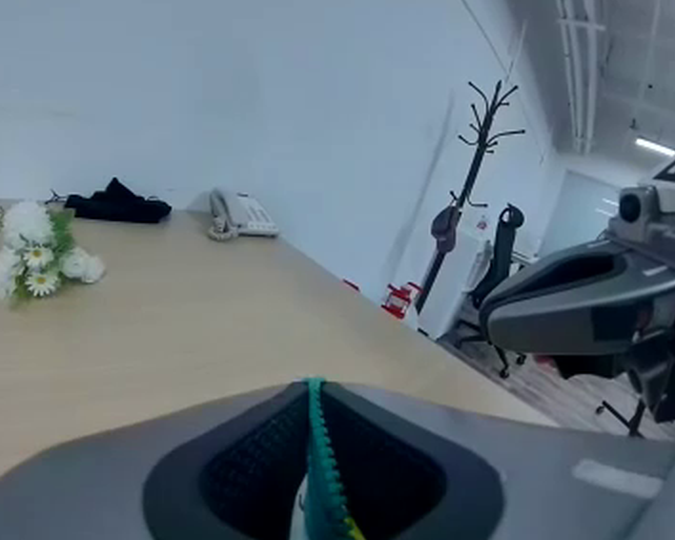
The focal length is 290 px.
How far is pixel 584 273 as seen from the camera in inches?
6.06

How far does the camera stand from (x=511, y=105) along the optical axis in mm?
2146

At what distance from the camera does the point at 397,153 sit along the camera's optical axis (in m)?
1.35

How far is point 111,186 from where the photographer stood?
589 mm

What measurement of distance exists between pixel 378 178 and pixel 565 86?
409.3 centimetres

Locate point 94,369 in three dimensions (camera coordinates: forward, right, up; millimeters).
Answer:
(225, -238, -103)

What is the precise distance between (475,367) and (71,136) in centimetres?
251.7

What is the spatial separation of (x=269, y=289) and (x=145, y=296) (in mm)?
214

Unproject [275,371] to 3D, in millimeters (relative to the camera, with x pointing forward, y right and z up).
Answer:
(325, -72, -120)

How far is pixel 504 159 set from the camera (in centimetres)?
232.8

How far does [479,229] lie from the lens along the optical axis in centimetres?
202.0

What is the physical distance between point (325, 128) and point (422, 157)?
2.441 feet

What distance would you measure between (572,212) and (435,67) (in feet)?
14.24

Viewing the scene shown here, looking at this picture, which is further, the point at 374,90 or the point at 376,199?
the point at 376,199

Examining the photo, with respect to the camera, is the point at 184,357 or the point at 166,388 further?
the point at 184,357

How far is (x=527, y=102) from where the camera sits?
7.743ft

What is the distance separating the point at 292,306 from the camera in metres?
0.48

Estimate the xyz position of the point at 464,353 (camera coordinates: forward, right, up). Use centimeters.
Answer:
(217.3, 100.7, -67.4)

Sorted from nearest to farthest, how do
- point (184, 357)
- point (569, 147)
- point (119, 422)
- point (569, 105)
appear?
point (119, 422), point (184, 357), point (569, 105), point (569, 147)

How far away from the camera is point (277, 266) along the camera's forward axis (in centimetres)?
62.2

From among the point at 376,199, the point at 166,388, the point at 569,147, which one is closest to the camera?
the point at 166,388

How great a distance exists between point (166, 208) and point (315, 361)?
0.58 metres

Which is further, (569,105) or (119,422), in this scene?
(569,105)
